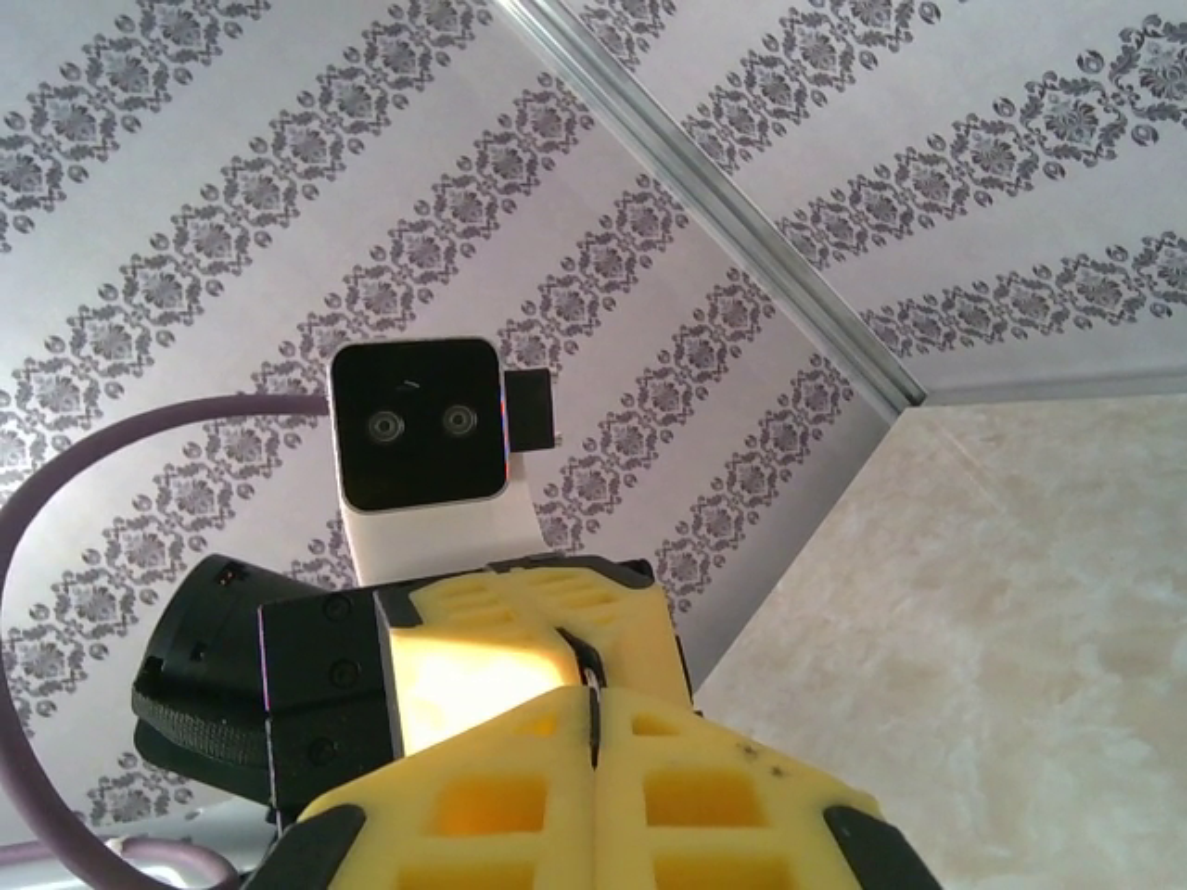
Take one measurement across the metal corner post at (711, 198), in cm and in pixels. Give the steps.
Actual size ≈ 4.5 cm
Edges: (696, 214), (729, 182)
Size in the image = √((729 - 696)² + (214 - 182)²) = 46 px
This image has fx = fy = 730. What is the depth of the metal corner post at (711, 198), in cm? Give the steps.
Depth = focal length × actual size / size in the image = 730 × 4.5 / 46 = 71.4 cm
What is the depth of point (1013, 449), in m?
0.600
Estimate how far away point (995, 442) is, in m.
0.626
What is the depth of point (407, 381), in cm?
18.4
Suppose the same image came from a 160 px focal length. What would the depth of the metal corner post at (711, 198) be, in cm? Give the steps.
Depth = focal length × actual size / size in the image = 160 × 4.5 / 46 = 15.7 cm
